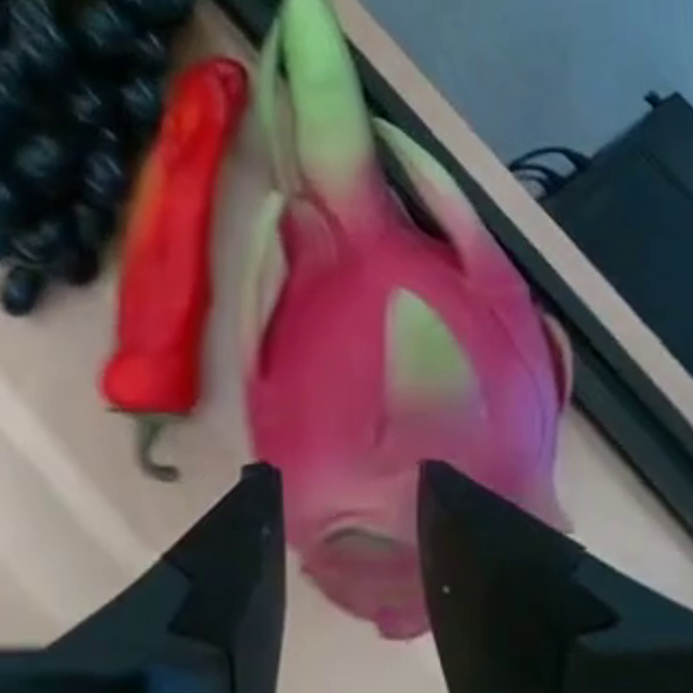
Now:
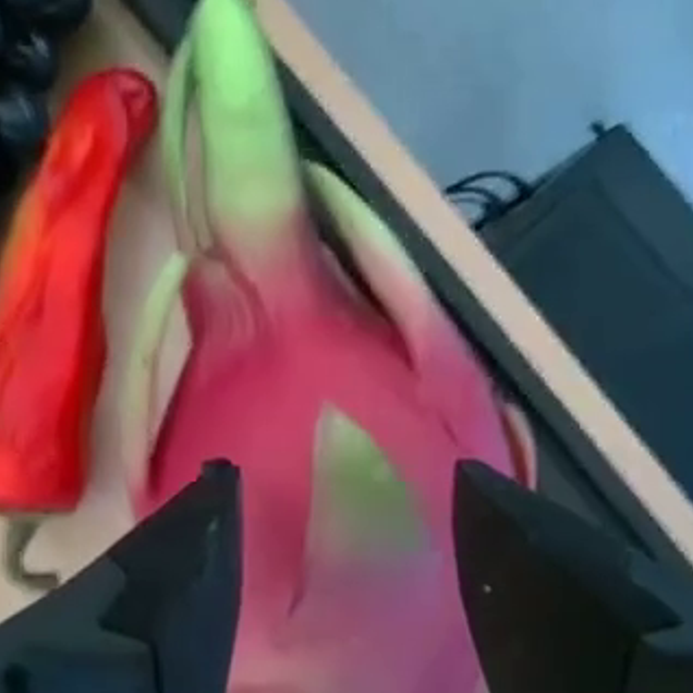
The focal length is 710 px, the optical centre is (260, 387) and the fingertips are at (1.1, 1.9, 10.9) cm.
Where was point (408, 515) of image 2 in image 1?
[464, 365]
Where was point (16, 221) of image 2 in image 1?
[141, 184]
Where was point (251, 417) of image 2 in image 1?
[336, 313]
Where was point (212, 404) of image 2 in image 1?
[305, 307]
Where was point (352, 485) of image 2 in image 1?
[416, 341]
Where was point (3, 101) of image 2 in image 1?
[128, 86]
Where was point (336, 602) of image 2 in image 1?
[412, 431]
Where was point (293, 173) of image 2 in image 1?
[363, 125]
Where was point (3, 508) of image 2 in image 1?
[134, 410]
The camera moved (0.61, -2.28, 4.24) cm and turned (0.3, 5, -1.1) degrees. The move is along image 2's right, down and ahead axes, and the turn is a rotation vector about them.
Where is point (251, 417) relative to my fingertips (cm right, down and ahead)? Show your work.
Match in image 1: (336, 313)
Lens distortion: small
Without the rotation = (336, 313) rotated by (-0.3, -5, 1.1) degrees = (275, 318)
Disparity in y = 318 − 417 = -99 px
Pixels from centre = 318 − 387 = -69 px
Depth = (focal length × move down − pixels from centre × move ahead) ÷ disparity = (710 × (-2.28) − (-69) × 4.24) ÷ (-99) = (-1618.8 − (-292.56)) ÷ (-99) = -1326.24 ÷ (-99) = 13.4 cm
Right of the camera = (x − centre x) × depth ÷ focal length = (251 − 260) × 13.4 ÷ 710 = -0.2 cm
Down from the camera = (y − centre y) × depth ÷ focal length = (417 − 387) × 13.4 ÷ 710 = 0.6 cm
From the fingertips = (right, down, depth) − fingertips = (-0.2, 0.6, 13.4) − (1.1, 1.9, 10.9) = (-1.3, -1.3, 2.5) cm
If I closed now, would that point be between the fingertips? no
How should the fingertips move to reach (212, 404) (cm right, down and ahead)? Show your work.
Match in image 1: (305, 307)
Lens distortion: small
Without the rotation = (305, 307) rotated by (-0.3, -5, 1.1) degrees = (244, 311)
Disparity in y = 311 − 404 = -93 px
Pixels from centre = 311 − 387 = -76 px
Depth = (focal length × move down − pixels from centre × move ahead) ÷ disparity = (710 × (-2.28) − (-76) × 4.24) ÷ (-93) = (-1618.8 − (-322.24)) ÷ (-93) = -1296.56 ÷ (-93) = 13.9 cm
Right of the camera = (x − centre x) × depth ÷ focal length = (212 − 260) × 13.9 ÷ 710 = -0.9 cm
Down from the camera = (y − centre y) × depth ÷ focal length = (404 − 387) × 13.9 ÷ 710 = 0.3 cm
From the fingertips = (right, down, depth) − fingertips = (-0.9, 0.3, 13.9) − (1.1, 1.9, 10.9) = (-2.0, -1.6, 3.0) cm
If I closed now, would that point be between the fingertips? no
